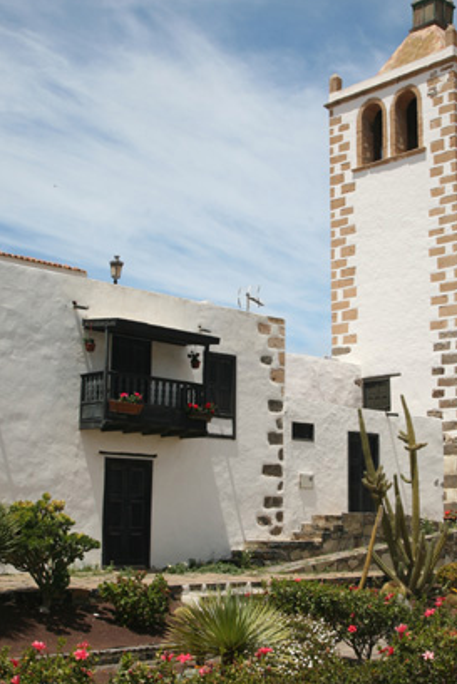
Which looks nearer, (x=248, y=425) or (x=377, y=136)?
(x=248, y=425)

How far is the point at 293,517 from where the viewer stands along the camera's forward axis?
774 inches

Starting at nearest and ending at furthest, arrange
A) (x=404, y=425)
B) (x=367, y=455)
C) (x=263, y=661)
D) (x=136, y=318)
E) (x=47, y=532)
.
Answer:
(x=263, y=661) → (x=47, y=532) → (x=367, y=455) → (x=136, y=318) → (x=404, y=425)

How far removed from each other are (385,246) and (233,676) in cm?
1914

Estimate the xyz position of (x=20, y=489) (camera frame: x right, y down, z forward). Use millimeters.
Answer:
(-3293, 2347, 15448)

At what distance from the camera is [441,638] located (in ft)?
24.6

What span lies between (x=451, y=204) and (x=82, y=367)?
35.1 feet

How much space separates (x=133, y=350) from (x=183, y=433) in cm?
173

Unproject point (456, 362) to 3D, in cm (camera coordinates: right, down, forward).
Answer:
(532, 47, 2227)

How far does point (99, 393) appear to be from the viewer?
53.2ft

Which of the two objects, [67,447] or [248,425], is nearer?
[67,447]

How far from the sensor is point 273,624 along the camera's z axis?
29.3 ft

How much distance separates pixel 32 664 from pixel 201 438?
1188cm

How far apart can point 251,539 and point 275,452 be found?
1830mm

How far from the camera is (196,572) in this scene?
16.7m

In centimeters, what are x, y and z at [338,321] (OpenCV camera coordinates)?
(286, -52, 2488)

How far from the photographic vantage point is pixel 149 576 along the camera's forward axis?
15.8 meters

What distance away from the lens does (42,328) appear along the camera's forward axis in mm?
16018

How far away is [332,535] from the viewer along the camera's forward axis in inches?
751

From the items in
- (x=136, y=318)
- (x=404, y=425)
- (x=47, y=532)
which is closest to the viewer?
(x=47, y=532)

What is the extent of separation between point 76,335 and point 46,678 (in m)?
10.8

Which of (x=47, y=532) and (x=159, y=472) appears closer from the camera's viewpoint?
(x=47, y=532)

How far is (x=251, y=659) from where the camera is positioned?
6799 millimetres
